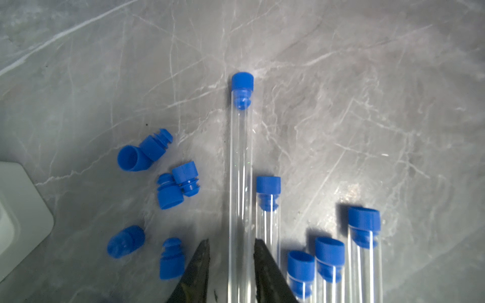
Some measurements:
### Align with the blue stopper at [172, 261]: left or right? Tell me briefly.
Looks like left.

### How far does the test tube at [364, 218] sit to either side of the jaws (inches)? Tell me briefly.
Looks like 2.9 inches right.

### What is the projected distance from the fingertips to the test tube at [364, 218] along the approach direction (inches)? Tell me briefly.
The test tube at [364, 218]: 0.3 inches.

